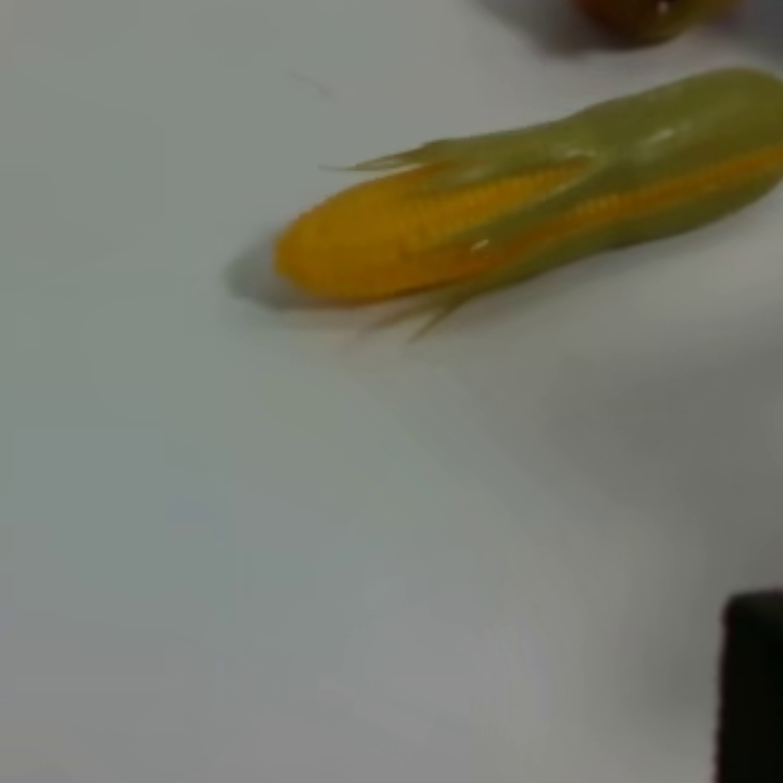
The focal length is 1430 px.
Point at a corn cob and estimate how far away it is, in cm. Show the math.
Pixel: (480, 214)
Endpoints: (539, 126), (579, 257)
Span in the image = √((579 − 539)² + (257 − 126)²) = 137 px
Physical span ≈ 4.1 cm
Distance = focal length × physical span ÷ span in the image = 1430 × 4.1 ÷ 137 = 42.8 cm
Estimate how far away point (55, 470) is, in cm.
40.1
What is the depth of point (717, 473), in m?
0.397
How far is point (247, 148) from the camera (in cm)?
48.7
